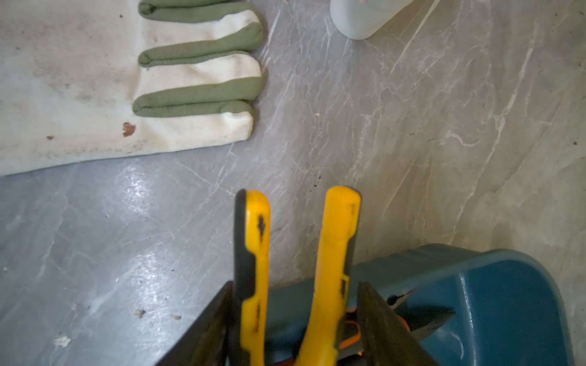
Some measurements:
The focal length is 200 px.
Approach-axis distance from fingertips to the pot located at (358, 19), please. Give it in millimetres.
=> 136
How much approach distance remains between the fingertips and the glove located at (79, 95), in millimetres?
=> 86
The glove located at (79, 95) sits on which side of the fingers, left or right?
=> left
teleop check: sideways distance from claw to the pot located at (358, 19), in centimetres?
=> right 5
